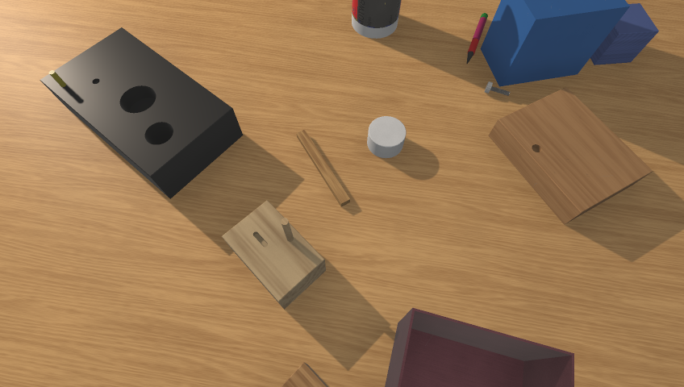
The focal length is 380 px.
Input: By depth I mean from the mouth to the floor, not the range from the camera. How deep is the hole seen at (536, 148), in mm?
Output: 5 millimetres
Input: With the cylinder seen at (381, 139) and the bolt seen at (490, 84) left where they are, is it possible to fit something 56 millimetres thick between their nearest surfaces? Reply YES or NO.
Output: YES
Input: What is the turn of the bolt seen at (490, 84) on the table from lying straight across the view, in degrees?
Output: 23°
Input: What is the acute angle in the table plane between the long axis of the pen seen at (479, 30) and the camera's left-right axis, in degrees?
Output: 67°
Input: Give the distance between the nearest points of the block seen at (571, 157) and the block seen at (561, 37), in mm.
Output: 35 millimetres
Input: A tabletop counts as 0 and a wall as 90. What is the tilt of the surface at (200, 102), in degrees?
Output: 0°
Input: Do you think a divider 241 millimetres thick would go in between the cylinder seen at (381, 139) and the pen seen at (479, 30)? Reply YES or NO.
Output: NO
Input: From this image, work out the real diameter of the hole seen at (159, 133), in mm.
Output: 25 millimetres
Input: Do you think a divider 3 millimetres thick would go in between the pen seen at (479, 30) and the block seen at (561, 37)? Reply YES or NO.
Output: YES
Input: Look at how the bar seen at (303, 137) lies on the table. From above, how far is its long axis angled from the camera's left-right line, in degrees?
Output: 60°
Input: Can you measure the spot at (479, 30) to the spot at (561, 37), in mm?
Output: 104 millimetres
